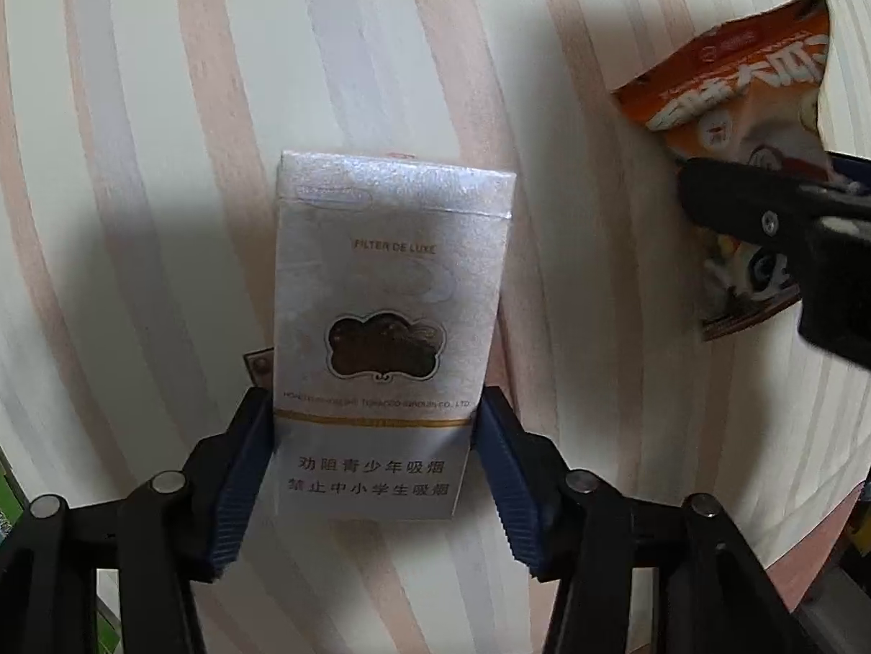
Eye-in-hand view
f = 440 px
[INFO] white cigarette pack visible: yes
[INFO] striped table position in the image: (224, 42)
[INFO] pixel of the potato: not in the image
